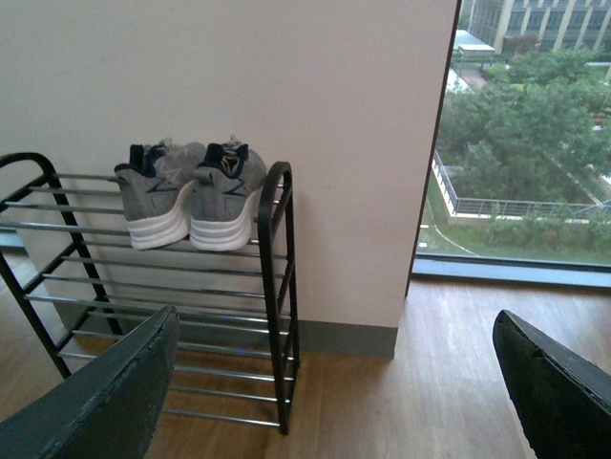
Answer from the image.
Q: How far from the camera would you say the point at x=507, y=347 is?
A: Approx. 93 mm.
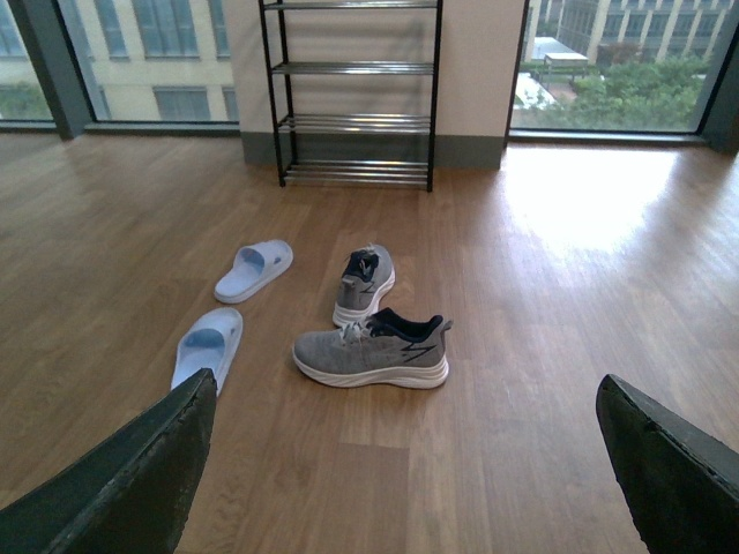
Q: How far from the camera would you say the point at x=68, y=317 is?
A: Approx. 955 mm.
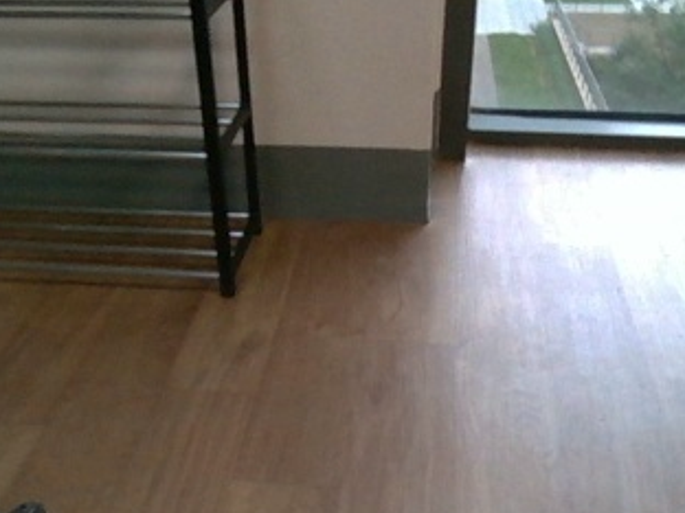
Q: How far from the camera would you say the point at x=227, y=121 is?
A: Approx. 1261 mm.
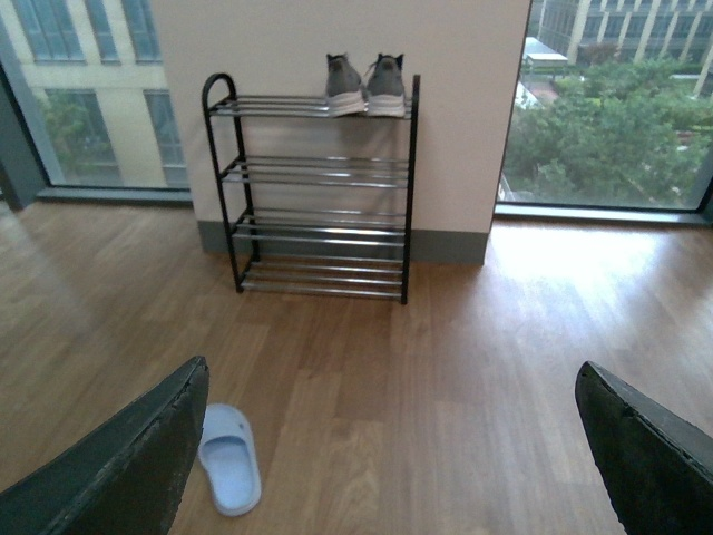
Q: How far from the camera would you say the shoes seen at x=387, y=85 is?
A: Approx. 908 mm.
